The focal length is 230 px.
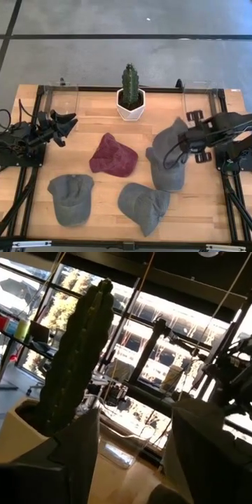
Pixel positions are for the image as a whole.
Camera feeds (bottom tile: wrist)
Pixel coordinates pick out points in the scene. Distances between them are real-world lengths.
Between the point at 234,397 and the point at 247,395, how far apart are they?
0.028 metres

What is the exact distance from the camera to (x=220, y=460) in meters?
0.063

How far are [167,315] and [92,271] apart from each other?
4.593 ft

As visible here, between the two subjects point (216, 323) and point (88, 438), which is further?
point (216, 323)

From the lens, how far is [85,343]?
1.069 ft

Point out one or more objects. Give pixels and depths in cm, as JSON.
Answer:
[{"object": "cactus", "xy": [75, 357], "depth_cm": 32.7}]

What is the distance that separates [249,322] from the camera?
316.7 centimetres

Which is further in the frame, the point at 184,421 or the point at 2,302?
the point at 2,302

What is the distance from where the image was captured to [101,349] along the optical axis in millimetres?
350

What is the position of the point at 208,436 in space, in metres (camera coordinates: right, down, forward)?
(0.027, 0.019, 0.075)

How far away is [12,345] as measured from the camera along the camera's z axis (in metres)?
2.753

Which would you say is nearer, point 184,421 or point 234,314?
point 184,421

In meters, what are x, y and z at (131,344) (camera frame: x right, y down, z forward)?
(0.074, -0.516, 3.535)

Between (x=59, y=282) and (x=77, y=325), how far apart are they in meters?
3.909

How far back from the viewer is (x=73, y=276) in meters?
3.697

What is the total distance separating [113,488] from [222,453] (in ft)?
1.648

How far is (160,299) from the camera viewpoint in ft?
11.091

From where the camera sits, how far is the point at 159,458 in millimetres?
767
